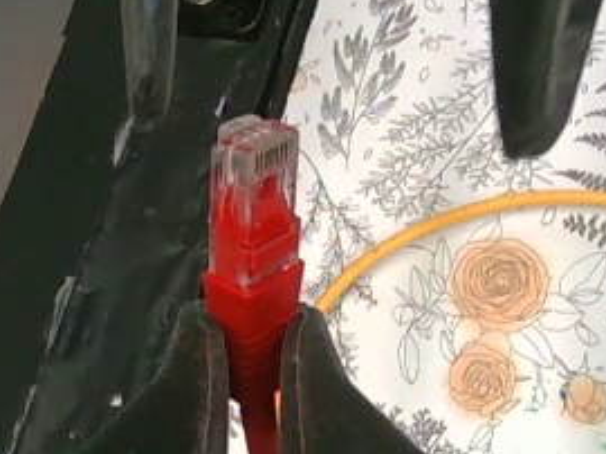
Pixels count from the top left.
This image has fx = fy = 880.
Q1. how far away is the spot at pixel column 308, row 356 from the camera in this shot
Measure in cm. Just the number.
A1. 11.8

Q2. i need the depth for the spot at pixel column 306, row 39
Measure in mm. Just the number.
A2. 437

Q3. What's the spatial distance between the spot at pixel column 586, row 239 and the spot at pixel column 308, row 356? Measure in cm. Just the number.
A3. 27.4

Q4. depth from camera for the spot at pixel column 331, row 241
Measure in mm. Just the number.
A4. 391

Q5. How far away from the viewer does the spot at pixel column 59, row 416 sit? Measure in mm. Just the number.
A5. 388

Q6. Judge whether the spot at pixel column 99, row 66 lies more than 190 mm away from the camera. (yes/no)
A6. yes

